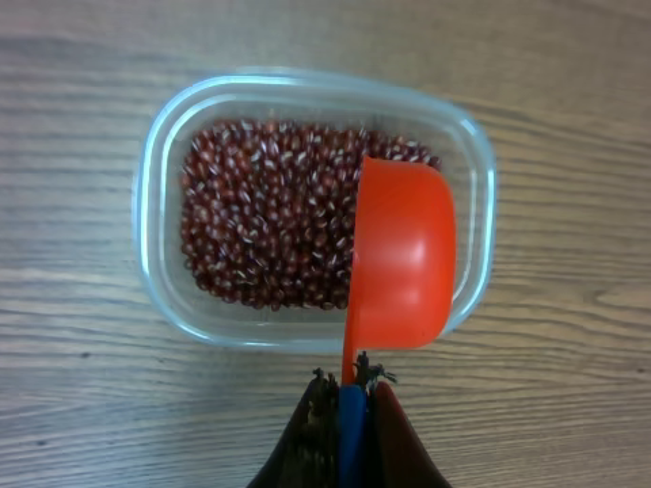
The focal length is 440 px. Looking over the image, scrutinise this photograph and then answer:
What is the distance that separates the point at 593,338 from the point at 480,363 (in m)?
0.094

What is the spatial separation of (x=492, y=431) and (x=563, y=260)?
0.130m

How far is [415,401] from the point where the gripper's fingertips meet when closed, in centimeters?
21.0

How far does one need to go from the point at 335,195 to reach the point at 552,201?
17.2 cm

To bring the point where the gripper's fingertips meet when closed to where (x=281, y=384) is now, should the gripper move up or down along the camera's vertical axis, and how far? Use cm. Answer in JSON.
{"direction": "down", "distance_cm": 5.0}

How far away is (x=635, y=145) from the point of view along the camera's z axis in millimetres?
303

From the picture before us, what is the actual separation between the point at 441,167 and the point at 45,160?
204 millimetres

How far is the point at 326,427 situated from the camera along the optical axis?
0.070 metres

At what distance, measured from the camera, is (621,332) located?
1.028 ft

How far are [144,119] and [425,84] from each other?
0.164m

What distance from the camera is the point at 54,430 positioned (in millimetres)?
247

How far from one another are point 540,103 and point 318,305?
8.12 inches

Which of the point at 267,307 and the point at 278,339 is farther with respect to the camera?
the point at 267,307

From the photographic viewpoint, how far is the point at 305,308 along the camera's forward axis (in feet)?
0.733

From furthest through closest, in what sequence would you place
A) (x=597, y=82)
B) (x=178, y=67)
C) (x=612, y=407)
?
(x=612, y=407) > (x=597, y=82) > (x=178, y=67)

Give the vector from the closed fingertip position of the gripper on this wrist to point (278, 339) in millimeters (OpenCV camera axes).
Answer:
(-28, 7, 97)

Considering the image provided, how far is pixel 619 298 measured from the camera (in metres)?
0.310

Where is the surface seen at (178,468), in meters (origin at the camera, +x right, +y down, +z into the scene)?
(-0.084, 0.129, 0.261)

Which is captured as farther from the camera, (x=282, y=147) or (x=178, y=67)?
(x=178, y=67)

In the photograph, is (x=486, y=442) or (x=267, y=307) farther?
(x=486, y=442)

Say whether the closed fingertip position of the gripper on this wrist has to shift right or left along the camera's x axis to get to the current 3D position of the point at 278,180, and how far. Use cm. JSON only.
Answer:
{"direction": "left", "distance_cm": 2.9}

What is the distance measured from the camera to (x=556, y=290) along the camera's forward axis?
300 millimetres

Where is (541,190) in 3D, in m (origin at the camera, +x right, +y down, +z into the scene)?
(0.149, -0.037, 0.291)

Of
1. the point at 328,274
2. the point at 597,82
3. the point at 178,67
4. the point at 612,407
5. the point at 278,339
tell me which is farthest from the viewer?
the point at 612,407

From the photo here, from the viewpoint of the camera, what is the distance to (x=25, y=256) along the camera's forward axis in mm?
238

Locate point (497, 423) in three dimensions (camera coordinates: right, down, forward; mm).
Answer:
(120, 126, 299)

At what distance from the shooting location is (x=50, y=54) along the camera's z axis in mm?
232
